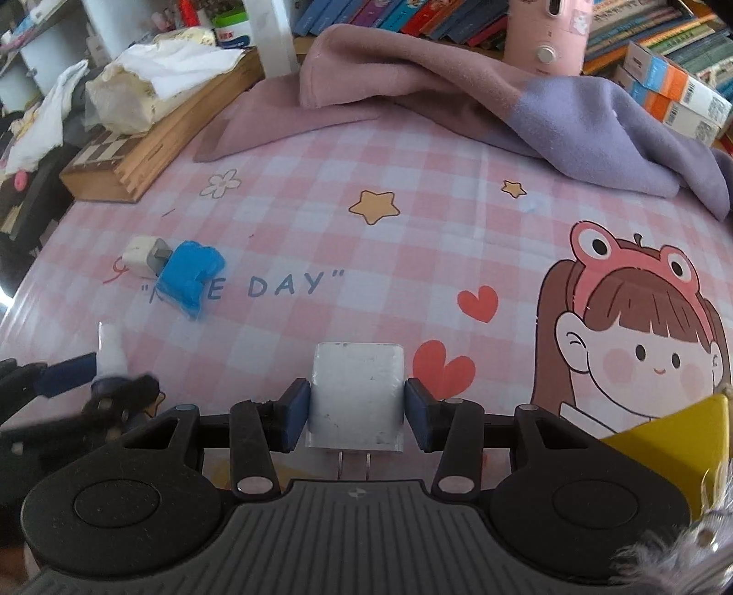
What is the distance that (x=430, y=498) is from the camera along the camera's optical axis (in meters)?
0.054

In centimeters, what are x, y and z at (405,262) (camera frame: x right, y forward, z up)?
(3.2, 21.2, 2.6)

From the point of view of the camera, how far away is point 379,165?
259 mm

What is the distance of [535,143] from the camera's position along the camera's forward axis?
223 millimetres

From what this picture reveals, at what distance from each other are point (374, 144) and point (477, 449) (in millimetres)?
267

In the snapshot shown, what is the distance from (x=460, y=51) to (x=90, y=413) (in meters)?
0.344

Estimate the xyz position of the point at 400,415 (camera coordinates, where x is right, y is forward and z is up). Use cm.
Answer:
(1.8, 12.5, -4.2)

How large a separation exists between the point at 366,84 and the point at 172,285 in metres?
0.221

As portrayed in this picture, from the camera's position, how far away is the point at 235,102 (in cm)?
35.4

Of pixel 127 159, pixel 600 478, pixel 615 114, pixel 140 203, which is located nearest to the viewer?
pixel 600 478

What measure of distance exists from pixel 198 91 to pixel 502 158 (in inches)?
12.73

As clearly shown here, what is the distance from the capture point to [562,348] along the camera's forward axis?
173 millimetres

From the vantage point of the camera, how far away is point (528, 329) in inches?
7.13

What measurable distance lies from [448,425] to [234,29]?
0.539 metres

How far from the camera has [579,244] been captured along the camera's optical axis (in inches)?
8.08

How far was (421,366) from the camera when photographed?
17.9 centimetres

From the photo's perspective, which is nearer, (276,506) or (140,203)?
(276,506)

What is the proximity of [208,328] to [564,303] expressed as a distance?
0.740 feet

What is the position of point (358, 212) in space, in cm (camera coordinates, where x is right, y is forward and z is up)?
(0.3, 23.6, 6.5)

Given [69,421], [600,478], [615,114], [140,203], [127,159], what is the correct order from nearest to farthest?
[600,478]
[69,421]
[615,114]
[127,159]
[140,203]

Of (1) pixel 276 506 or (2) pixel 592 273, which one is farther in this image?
(2) pixel 592 273

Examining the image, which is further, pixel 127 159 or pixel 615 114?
pixel 127 159

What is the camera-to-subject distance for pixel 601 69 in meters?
0.246
